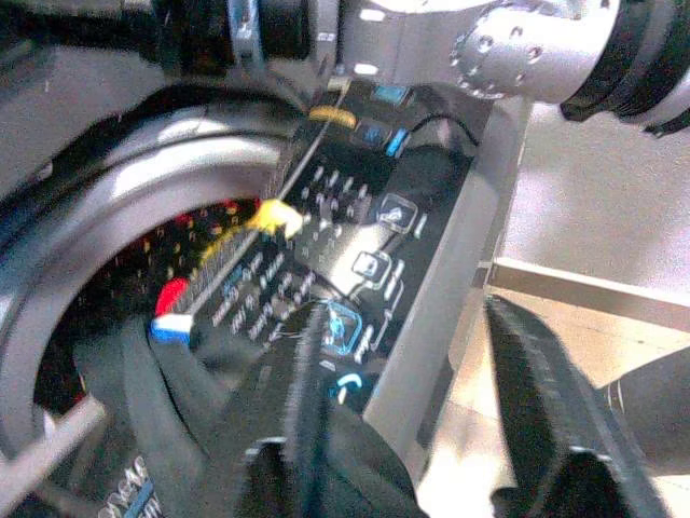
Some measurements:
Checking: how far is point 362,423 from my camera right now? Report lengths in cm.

Relative to the camera, point 362,423 sits at a depth of 11.8 cm.

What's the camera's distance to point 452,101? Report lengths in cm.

Point 452,101 sits 26.0 cm from the camera.

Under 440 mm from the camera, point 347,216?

yes

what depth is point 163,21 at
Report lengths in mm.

The camera sees point 163,21 at a depth of 169 mm.

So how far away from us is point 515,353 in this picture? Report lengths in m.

From the lens, point 515,353 is about 0.087 m away.

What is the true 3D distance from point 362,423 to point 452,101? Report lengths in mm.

Point 362,423 and point 452,101 are 206 mm apart.

